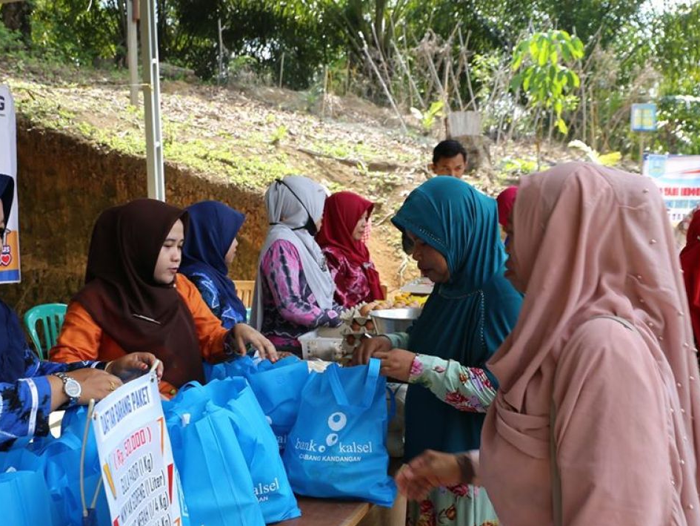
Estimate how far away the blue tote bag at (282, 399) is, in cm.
207.6
